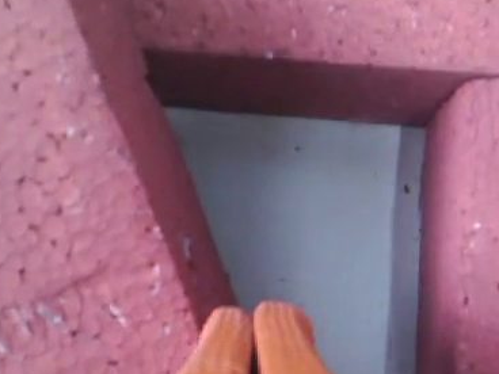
1. How much space is there between your fingertips and the brick at [25, 271] in centimeters? Leave out the unit.
4.3
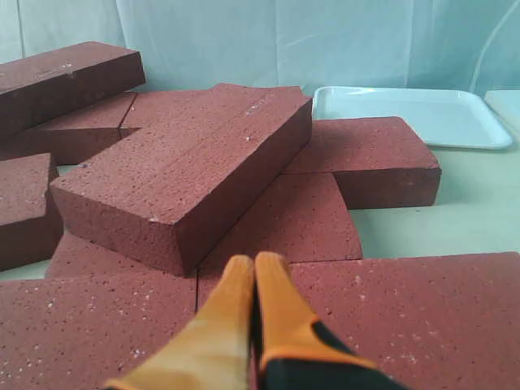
2. How much space is there between your fingertips and the brick at [31, 225] in centimeters? Leave out the unit.
30.8
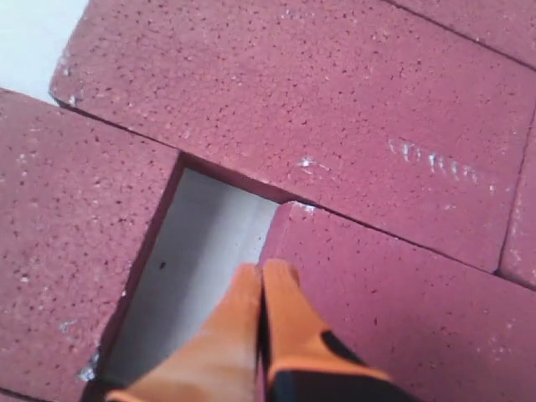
3. How much space is there between your fingertips and the brick at [449, 327] in centimeters? Leave out the unit.
13.2
